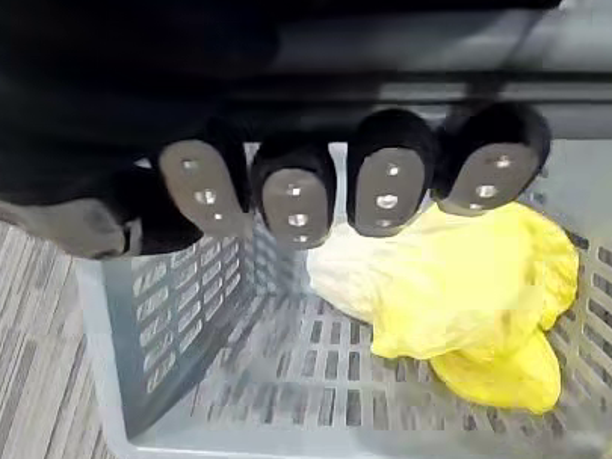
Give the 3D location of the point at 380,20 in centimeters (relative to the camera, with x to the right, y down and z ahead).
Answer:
(1.1, -3.1, 7.0)

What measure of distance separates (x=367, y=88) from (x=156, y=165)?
3.9 cm

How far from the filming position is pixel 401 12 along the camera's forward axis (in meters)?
0.07

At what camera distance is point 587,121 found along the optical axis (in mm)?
80

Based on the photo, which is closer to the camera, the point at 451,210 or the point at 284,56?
the point at 284,56

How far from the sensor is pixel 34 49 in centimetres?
5.2

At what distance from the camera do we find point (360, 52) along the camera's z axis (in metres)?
0.07

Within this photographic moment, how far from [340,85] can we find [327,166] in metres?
0.01

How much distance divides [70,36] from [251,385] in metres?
0.28

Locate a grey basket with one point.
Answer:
(173, 313)

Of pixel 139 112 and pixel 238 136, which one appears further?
pixel 238 136

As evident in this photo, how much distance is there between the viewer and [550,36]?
0.226 feet

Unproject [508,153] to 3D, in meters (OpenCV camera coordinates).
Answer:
(0.033, -0.012, 0.077)

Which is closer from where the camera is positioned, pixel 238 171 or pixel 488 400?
pixel 238 171

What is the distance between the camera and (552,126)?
0.08 metres

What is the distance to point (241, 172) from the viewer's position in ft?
0.29

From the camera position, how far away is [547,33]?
6.9cm

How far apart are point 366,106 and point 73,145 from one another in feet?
0.15
